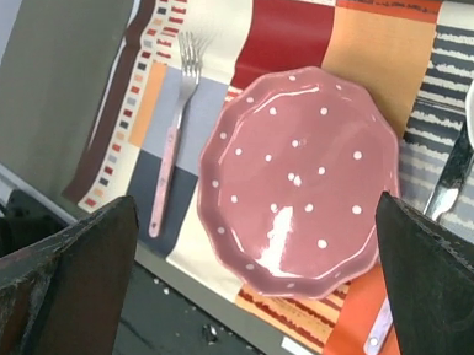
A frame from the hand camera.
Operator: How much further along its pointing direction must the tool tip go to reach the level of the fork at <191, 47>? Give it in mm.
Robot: Something like 328 mm.
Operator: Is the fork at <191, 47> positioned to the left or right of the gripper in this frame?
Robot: Left, that's it.
